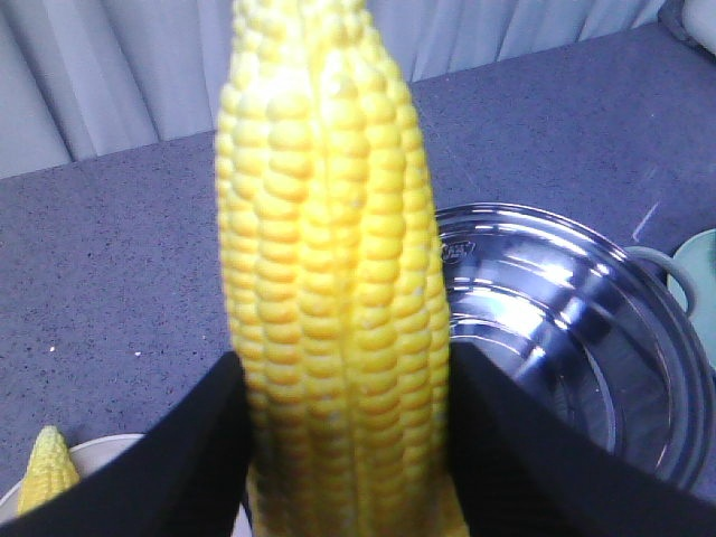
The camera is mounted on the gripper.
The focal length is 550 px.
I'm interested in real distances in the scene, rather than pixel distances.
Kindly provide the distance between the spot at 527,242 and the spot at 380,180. 13 inches
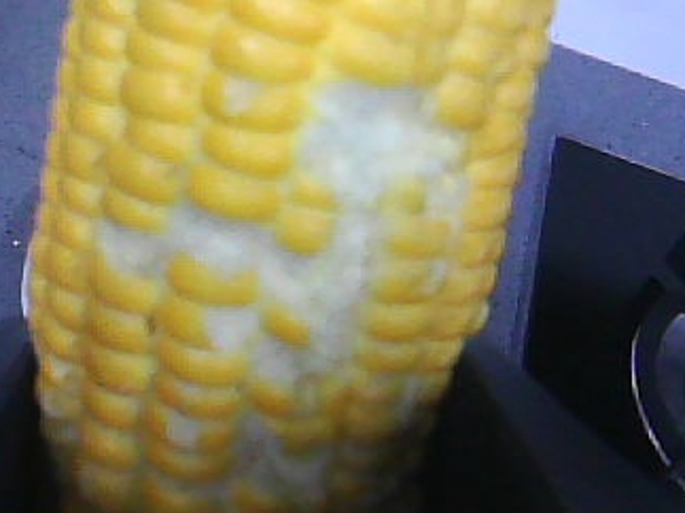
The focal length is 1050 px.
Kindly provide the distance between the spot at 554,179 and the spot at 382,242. 23 inches
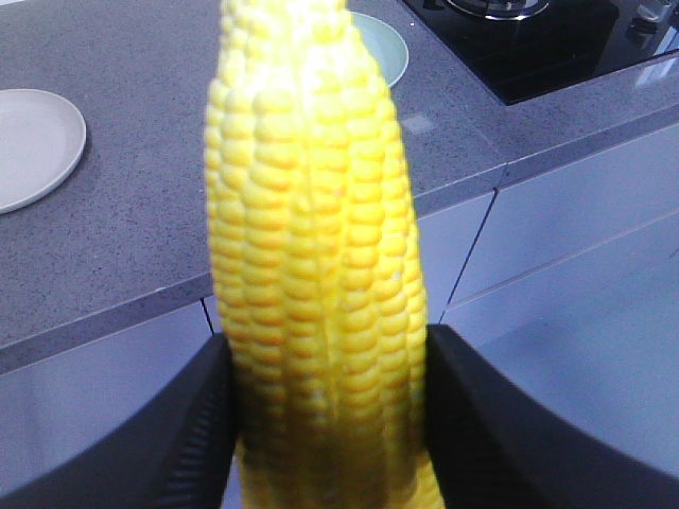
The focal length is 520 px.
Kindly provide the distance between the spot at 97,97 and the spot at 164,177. 7 inches
